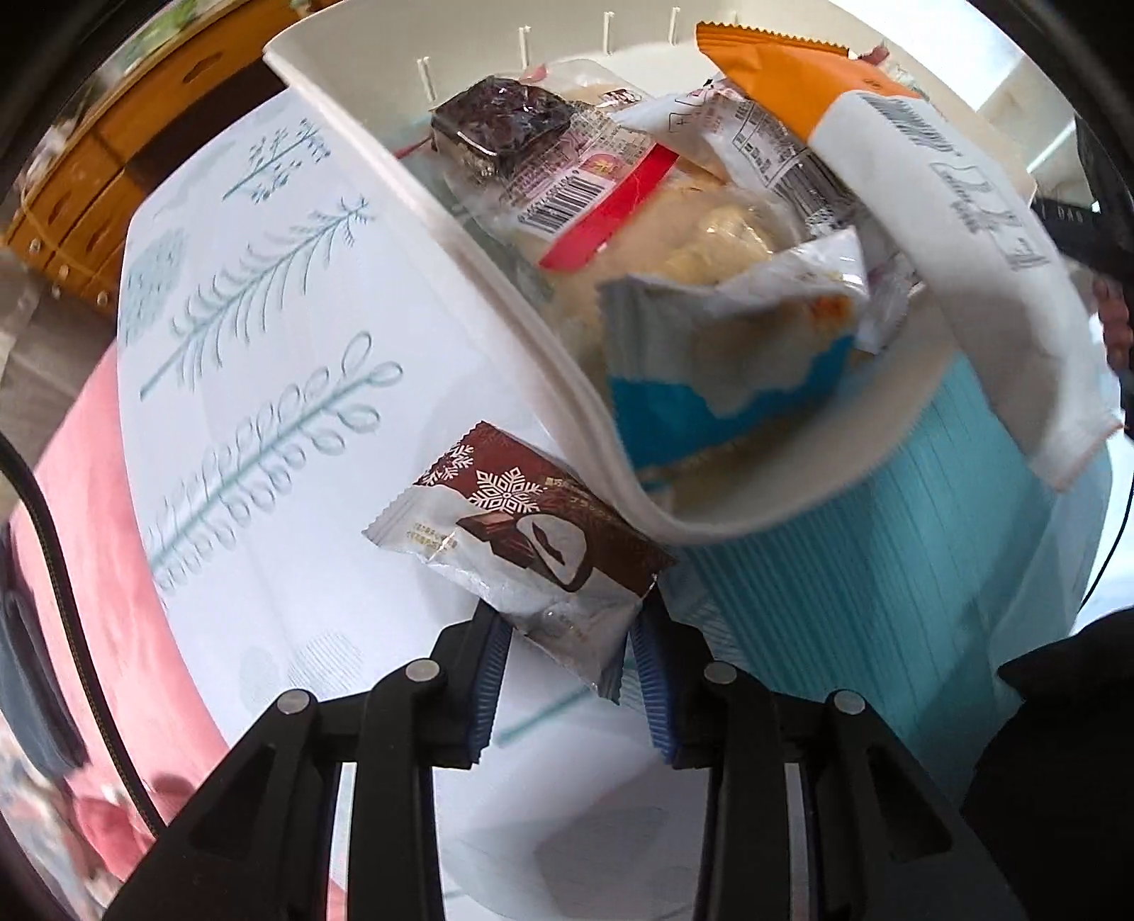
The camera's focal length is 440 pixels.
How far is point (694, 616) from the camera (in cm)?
12.2
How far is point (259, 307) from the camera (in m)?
0.14
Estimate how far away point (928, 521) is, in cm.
12.7
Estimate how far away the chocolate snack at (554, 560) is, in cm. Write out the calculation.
Real size ≈ 6.4 cm
Edge pixels: (422, 473), (636, 615)
Size in pixels = √((636 − 422)² + (615 − 473)²) = 257 px
Depth = focal length × real size / size in pixels = 440 × 6.4 / 257 = 11.0 cm
